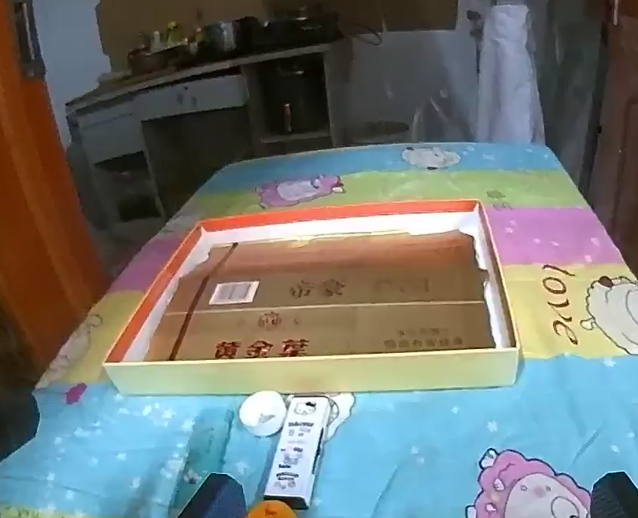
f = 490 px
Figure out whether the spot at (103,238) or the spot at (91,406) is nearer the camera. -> the spot at (91,406)
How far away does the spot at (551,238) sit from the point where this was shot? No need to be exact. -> 45 centimetres
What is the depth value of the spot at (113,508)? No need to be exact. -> 26 centimetres
